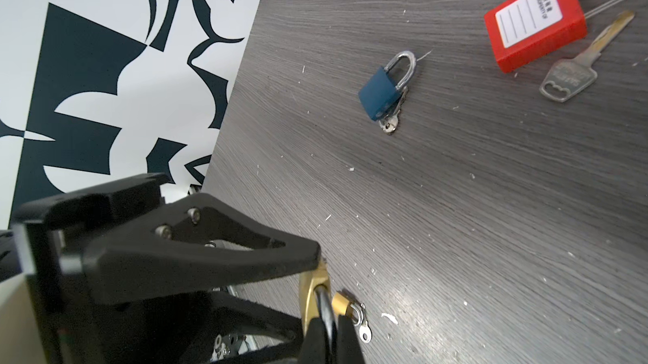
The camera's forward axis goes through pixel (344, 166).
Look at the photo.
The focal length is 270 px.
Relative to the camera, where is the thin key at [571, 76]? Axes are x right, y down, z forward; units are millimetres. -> [146, -56, 165]
